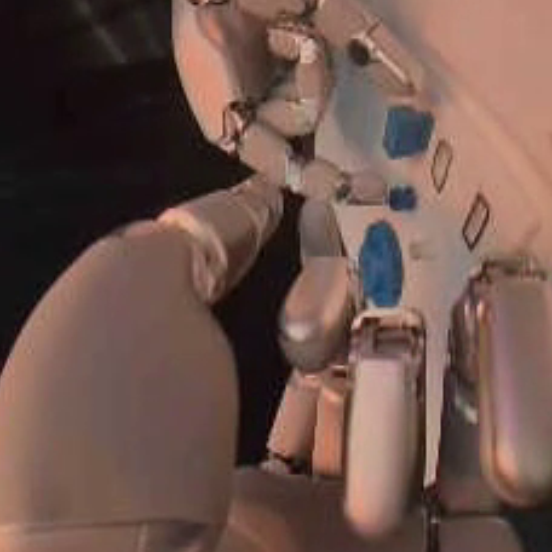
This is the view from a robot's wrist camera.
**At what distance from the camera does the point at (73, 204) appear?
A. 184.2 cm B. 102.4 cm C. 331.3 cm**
B. 102.4 cm

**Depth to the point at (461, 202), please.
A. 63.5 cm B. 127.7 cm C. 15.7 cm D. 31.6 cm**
C. 15.7 cm

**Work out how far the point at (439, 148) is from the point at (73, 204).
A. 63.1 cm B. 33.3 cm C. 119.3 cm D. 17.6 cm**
C. 119.3 cm

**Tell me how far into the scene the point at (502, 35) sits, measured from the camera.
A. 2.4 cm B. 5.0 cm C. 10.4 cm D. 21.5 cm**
C. 10.4 cm

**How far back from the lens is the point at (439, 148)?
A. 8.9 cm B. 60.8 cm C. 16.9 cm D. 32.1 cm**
C. 16.9 cm

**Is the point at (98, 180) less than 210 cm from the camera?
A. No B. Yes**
B. Yes

